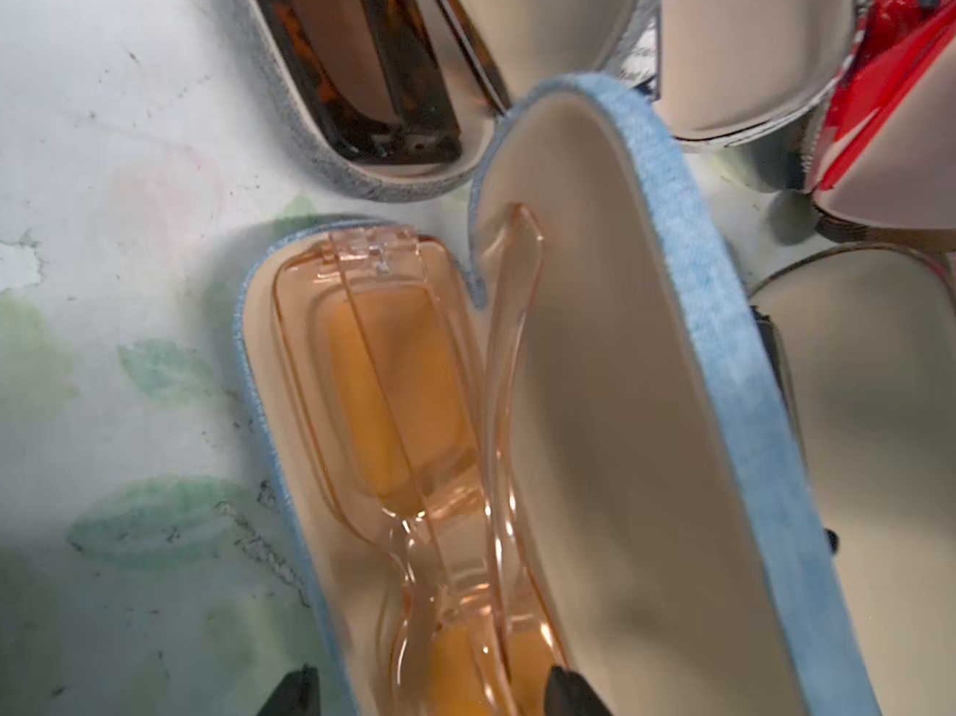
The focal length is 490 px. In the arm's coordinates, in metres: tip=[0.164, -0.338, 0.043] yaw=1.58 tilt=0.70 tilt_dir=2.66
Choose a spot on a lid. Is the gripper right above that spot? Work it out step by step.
Lid: at (948, 182)
Spot straight below the gripper: (386, 623)
Offset right in the picture ~ 0.186 m
Offset up in the picture ~ 0.126 m
Picture right, in the arm's axes = (cos(yaw), sin(yaw)) = (cos(1.58), sin(1.58)) = (-0.009, 1.000)
Picture up, in the arm's axes = (-sin(yaw), cos(yaw)) = (-1.000, -0.009)
Move = offset right * picture right + offset up * picture up = 0.186 * (-0.009, 1.000) + 0.126 * (-1.000, -0.009) = (-0.128, 0.185) m
Target = tip + move = (0.164, -0.338) + (-0.128, 0.185) = (0.036, -0.153) m
Distance to move = sqrt((-0.128)**2 + 0.185**2) = 0.225 m
Lined up (within 0.02 m)? 0.225 >= 0.02, so no
